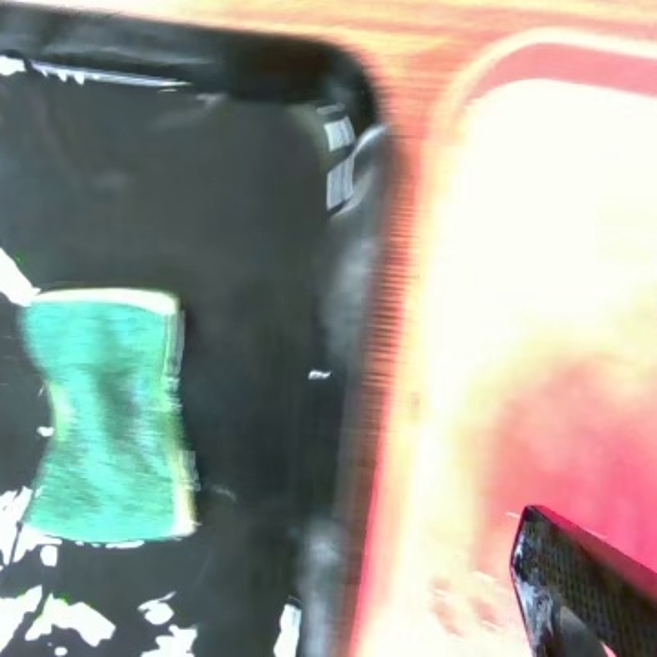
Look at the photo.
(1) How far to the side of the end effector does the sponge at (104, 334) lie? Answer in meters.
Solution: 0.048m left.
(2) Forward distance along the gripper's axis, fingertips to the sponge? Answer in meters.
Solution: 0.111m.
